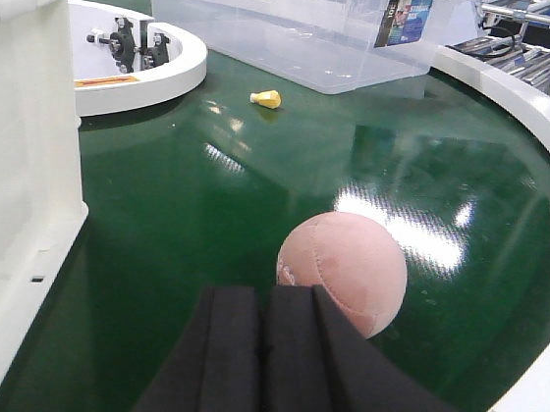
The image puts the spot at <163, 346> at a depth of 30 cm.
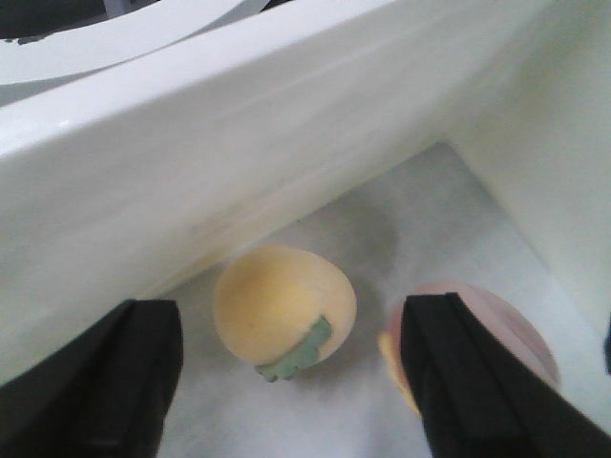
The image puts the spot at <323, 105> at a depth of 20 cm.
